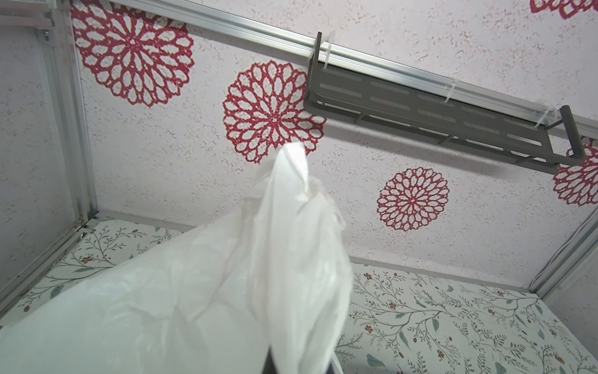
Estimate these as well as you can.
### Determine whether the point at (499, 251) or the point at (497, 103) is closer to the camera. Tell me briefly.
The nearer one is the point at (497, 103).

### Guess how far the point at (56, 26) is from the lens. Give it in centimeters. Tell me briefly.
That's 39.3 centimetres.

### Could you tell me how far apart the point at (347, 169) and the point at (497, 103) really are? Give it in centimeters. Tell me briefly.
30.4 centimetres or so.

### Find the distance between the point at (529, 51) and the camera. Give it in centimeters. Tell me briefly.
Somewhere near 44.2 centimetres.

### What's the spatial distance between the point at (430, 314) and the point at (56, 26)? Give it in centimeters. Tell me briefly.
Estimated: 85.9 centimetres.

### Given 34 centimetres, is the point at (32, 127) nearer the camera than that? True or false?
False

### How far back from the lens is the point at (430, 314)? Give it in centimeters. Tell me briefly.
I'd estimate 55.8 centimetres.

### Give the depth of the point at (347, 169) relative to the camera. Give it in centimeters. Tell me briefly.
About 56.3 centimetres.

